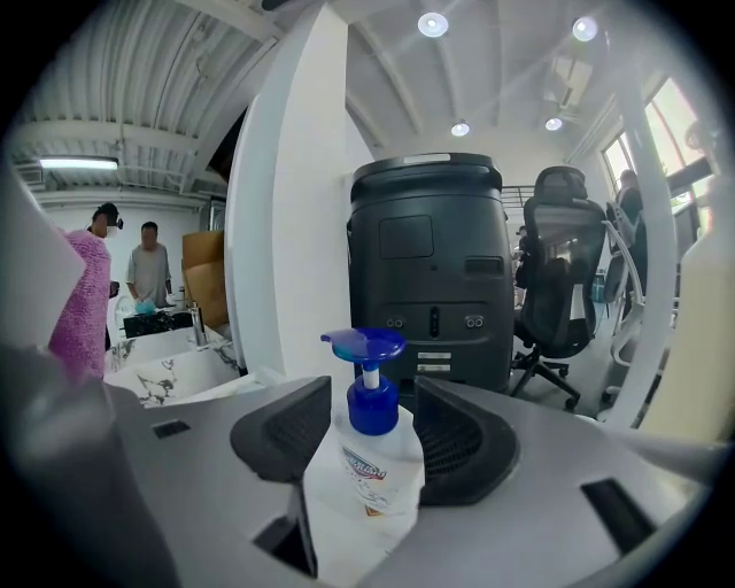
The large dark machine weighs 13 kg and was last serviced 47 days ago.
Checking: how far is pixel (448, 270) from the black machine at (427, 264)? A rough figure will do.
6 cm
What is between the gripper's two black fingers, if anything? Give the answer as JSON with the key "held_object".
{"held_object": "white pump bottle with a blue pump top"}
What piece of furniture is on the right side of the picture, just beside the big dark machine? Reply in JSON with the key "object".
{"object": "black office chair"}
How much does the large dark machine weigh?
13 kg
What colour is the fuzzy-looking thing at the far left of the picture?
The fuzzy-looking thing at the far left is pinkish purple.
